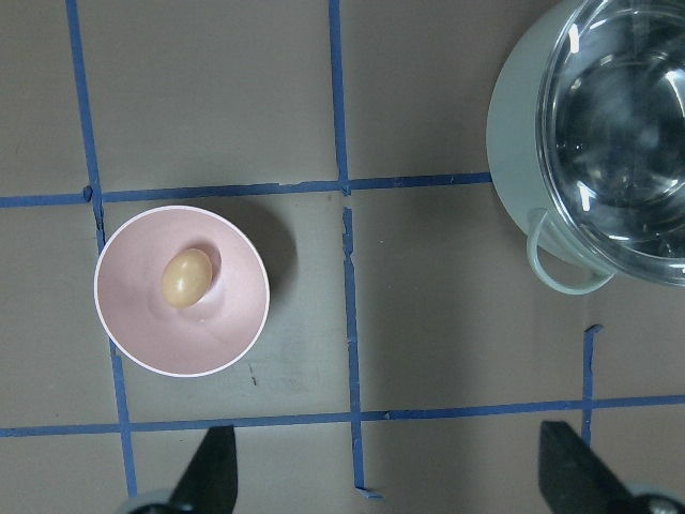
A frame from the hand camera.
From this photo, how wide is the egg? 5.4 centimetres.
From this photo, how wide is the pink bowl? 14.7 centimetres.
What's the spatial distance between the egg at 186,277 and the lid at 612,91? 40.4 centimetres.
